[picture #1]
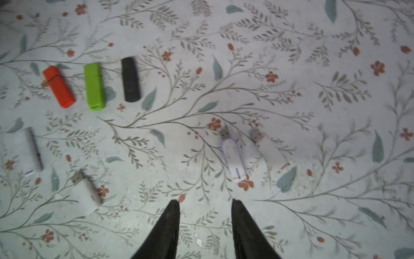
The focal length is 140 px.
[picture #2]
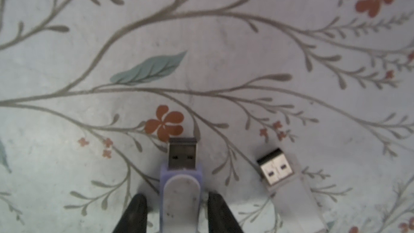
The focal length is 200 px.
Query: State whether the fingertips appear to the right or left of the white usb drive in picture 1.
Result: right
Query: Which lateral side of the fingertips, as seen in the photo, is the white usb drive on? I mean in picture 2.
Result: right
